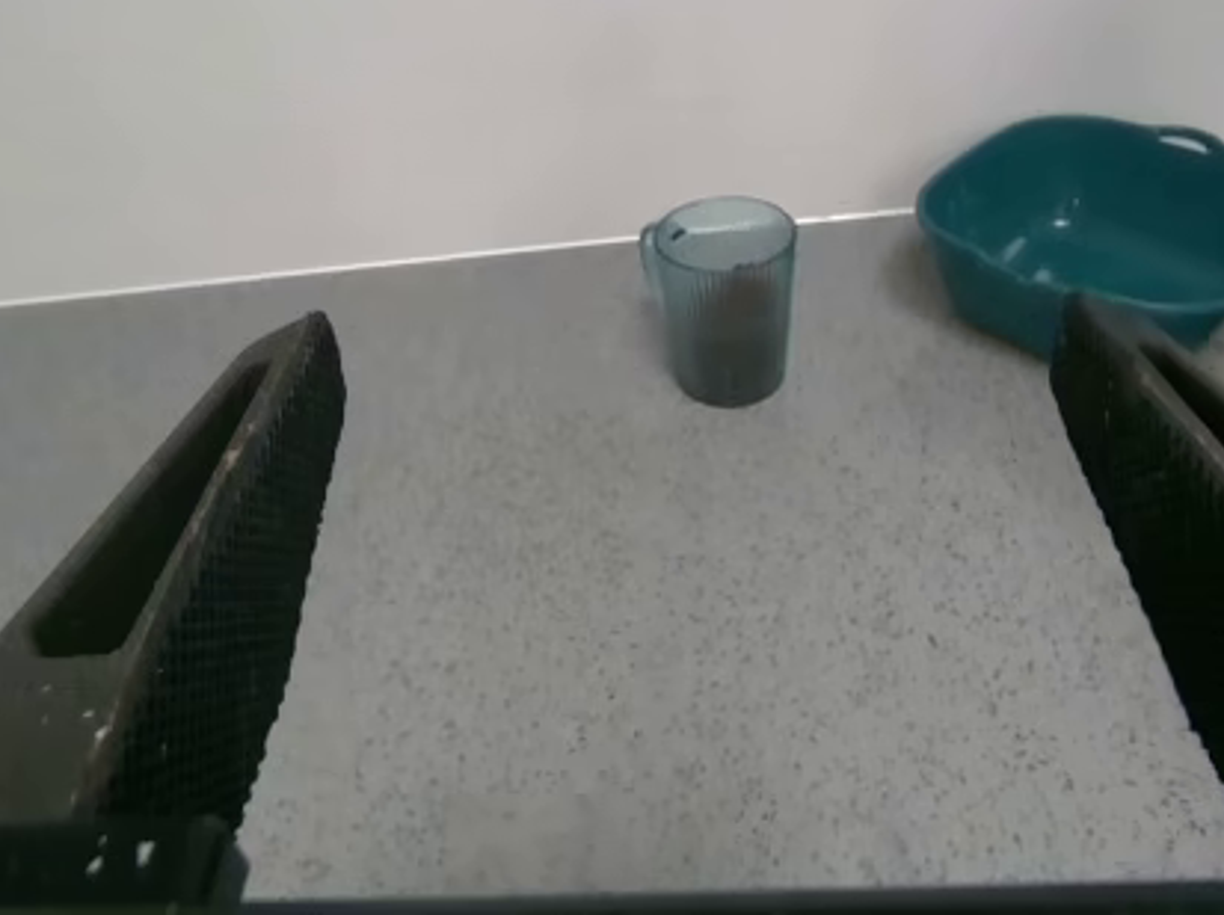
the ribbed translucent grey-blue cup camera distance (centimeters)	57
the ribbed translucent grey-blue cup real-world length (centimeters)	13
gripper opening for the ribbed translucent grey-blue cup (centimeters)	8
